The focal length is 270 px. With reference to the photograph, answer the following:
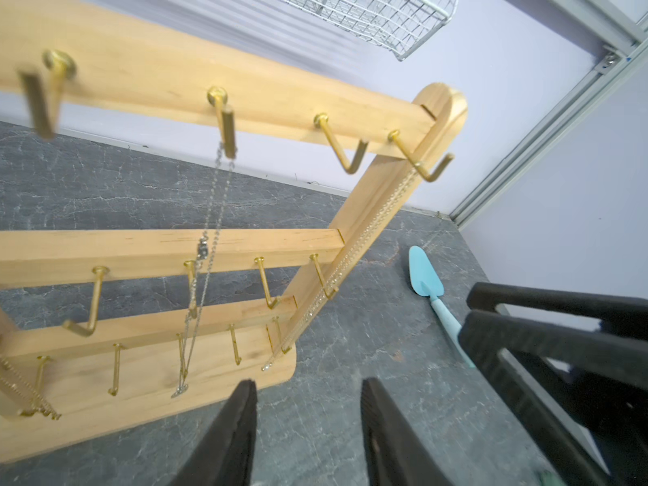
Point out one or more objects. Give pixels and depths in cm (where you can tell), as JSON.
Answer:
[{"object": "table", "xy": [37, 177], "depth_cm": 31.0}, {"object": "necklace", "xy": [212, 202]}, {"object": "jewelry display stand", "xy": [122, 247], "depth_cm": 12.5}]

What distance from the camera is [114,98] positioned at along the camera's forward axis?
73 mm

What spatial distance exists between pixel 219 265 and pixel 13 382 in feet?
0.505

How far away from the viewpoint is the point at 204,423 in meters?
0.246

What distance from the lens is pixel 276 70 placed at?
90 mm

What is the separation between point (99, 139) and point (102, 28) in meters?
0.437

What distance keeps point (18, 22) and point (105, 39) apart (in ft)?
0.053

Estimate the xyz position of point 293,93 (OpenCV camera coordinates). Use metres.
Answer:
(-0.011, -0.049, 0.094)

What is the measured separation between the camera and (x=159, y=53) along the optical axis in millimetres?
72

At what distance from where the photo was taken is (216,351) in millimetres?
274

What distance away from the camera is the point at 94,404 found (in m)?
0.210

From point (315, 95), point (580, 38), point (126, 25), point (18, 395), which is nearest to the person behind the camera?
point (126, 25)

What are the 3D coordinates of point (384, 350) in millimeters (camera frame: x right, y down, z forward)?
(81, 137, 384)

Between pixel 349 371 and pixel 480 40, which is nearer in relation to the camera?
pixel 349 371

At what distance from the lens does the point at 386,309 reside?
430mm

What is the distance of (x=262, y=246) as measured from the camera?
0.536ft

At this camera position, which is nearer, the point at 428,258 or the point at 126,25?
the point at 126,25

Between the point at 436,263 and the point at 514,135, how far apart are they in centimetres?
30.9
